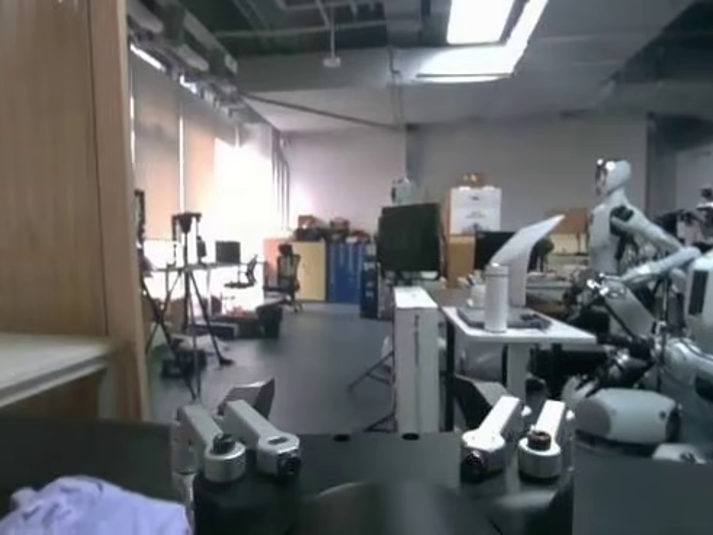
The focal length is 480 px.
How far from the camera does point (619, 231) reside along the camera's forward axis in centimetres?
255.9

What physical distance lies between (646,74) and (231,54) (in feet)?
17.512

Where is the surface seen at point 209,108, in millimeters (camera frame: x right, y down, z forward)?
(-1981, -2140, 6404)

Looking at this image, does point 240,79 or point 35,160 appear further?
point 240,79

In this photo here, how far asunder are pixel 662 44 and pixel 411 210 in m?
5.738

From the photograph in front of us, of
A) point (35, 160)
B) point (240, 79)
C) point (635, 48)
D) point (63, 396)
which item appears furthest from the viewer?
point (240, 79)

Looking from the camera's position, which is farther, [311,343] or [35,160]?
[311,343]

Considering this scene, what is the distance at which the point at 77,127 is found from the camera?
152.7 cm

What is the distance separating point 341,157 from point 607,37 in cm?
360.8

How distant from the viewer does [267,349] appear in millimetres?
4702

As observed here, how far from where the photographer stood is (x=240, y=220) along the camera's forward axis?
6906mm

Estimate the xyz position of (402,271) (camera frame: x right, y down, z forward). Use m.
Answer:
(0.218, 0.018, 2.281)

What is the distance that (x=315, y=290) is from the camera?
728.2cm

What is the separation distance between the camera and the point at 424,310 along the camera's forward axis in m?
1.323

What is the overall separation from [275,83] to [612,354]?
563.9 centimetres

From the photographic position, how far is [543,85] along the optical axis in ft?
20.673

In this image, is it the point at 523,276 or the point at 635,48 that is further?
the point at 635,48

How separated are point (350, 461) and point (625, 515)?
0.969 feet

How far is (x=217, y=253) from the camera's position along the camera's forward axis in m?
6.105

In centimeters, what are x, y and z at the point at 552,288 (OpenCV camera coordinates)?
(133.3, 14.5, 328.8)

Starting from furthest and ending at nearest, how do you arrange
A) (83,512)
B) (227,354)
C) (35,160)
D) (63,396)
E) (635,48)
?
(635,48) > (227,354) > (35,160) > (63,396) > (83,512)

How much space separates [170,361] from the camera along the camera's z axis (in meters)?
3.923

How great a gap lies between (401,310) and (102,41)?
3.946 ft
